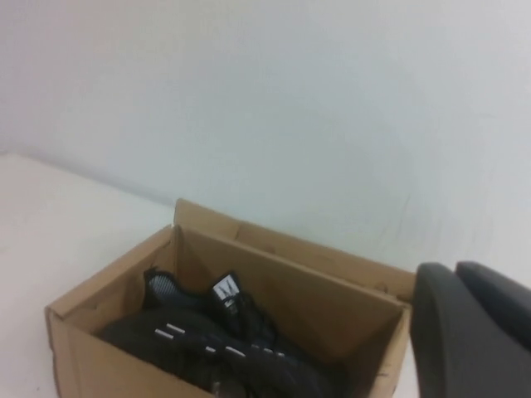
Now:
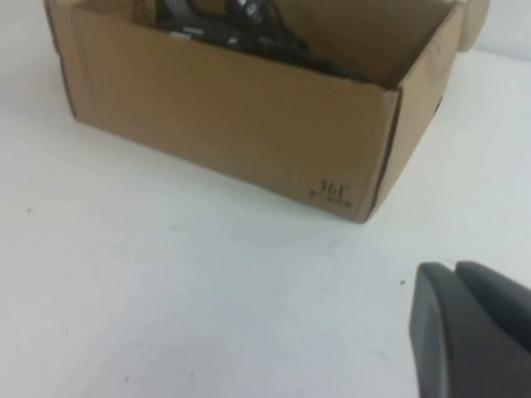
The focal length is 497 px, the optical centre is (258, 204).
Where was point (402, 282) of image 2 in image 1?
out of view
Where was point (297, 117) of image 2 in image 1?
out of view
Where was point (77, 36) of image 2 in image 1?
[71, 344]
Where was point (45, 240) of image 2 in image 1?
out of view
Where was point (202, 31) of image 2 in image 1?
[183, 331]
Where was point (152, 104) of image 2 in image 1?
out of view
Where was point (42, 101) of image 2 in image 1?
[32, 373]
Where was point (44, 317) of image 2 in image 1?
out of view
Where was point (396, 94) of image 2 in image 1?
out of view
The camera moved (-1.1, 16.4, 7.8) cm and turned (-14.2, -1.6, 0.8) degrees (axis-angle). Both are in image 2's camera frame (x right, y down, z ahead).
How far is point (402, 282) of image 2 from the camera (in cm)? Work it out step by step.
Match in image 1: out of view, so can't triangulate
Estimated depth: about 37.4 cm
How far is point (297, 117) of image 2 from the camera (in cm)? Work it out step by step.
Match in image 1: out of view, so can't triangulate
Estimated depth: about 38.7 cm
